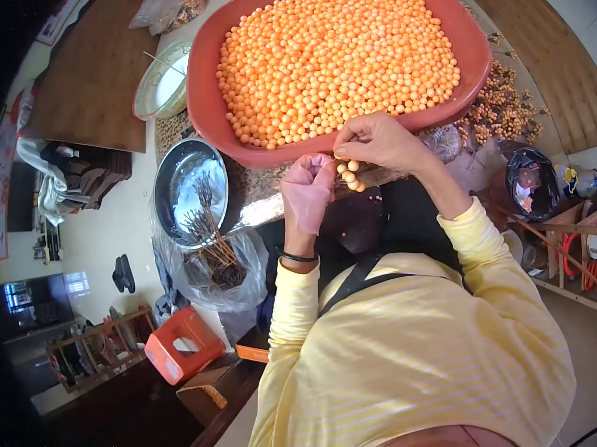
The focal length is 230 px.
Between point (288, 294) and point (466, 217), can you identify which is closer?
point (466, 217)

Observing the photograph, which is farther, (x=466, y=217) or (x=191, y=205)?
(x=191, y=205)

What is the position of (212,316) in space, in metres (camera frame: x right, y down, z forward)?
(-0.442, 0.452, 1.019)

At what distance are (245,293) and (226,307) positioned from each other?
9.2cm

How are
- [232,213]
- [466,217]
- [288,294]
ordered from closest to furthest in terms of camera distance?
[466,217], [288,294], [232,213]

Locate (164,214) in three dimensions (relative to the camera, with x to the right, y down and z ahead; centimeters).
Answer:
(-28.5, -1.9, 42.2)

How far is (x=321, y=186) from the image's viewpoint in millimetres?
295

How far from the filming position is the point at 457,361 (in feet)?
0.455

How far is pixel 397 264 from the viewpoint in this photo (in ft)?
1.068

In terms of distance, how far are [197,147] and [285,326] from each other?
36.1 centimetres

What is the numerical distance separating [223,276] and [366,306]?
0.745 meters

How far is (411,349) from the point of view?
0.575 ft

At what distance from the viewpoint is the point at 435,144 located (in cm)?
30.4

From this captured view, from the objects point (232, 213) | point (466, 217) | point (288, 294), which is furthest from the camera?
point (232, 213)

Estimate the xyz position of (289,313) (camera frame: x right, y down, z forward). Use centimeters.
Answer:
(-1.6, 13.4, 32.5)

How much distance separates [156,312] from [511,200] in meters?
1.742

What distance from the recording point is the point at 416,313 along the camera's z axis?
0.216m

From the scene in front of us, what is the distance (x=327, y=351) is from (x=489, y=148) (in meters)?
0.903

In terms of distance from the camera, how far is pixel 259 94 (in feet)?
1.114

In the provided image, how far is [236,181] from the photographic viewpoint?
0.401 metres

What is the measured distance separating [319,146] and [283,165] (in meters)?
0.070

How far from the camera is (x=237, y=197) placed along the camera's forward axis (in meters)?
0.404
